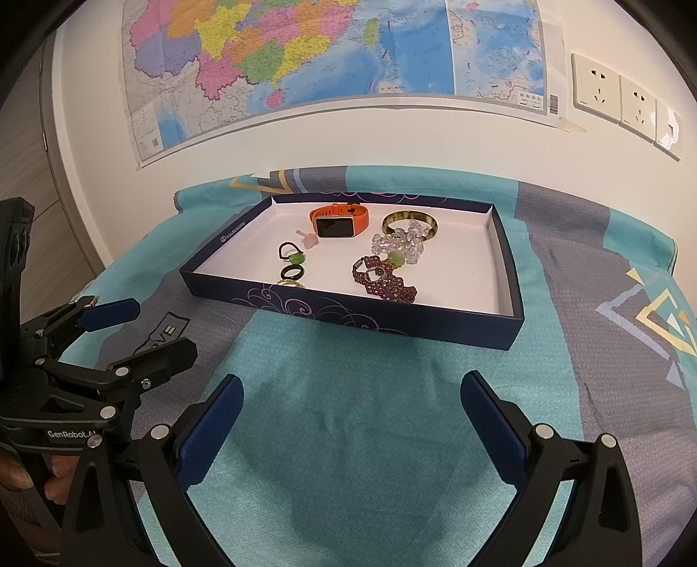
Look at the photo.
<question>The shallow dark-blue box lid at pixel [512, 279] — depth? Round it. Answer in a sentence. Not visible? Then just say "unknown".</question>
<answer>The distance from the camera to the shallow dark-blue box lid at pixel [512, 279] comes out to 7 inches.</answer>
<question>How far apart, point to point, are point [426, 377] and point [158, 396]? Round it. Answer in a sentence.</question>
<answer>The segment joining point [426, 377] and point [158, 396] has a length of 8 inches.</answer>
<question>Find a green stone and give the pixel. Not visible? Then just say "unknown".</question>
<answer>[293, 255]</answer>
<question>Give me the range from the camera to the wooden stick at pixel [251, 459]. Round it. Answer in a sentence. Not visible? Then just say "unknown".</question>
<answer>unknown</answer>
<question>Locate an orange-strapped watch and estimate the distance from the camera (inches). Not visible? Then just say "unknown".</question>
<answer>[338, 223], 11 inches</answer>
